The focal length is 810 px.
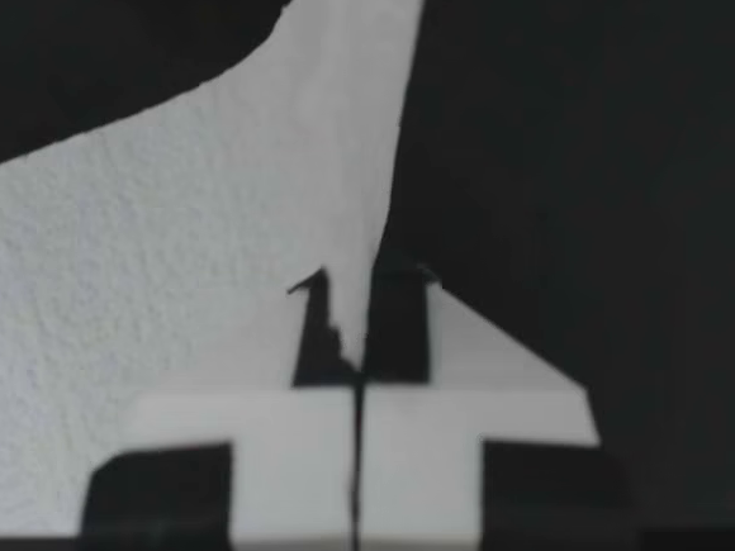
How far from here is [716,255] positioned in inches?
9.21

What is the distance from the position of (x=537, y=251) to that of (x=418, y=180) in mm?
40

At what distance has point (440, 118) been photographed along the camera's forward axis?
24.1 cm

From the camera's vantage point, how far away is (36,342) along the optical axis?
229mm

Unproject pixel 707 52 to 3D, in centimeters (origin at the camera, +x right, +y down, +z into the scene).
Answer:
(10.3, -6.7, 24.5)

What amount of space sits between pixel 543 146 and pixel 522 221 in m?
0.024

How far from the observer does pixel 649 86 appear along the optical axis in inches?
9.56

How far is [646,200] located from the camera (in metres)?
0.237

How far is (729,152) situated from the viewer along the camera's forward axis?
0.785 ft

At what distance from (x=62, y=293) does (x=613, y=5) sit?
7.32 inches

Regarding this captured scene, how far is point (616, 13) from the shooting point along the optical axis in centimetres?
24.7

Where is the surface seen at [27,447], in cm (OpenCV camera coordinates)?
(-9.5, 4.8, 22.4)

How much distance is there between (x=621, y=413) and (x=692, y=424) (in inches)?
0.78

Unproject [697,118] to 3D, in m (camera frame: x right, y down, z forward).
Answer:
(0.098, -0.047, 0.241)

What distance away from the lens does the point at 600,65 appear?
0.800 feet

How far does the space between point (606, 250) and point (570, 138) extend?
0.035m

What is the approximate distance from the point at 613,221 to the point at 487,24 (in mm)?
71

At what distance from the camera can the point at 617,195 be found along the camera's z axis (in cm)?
23.7
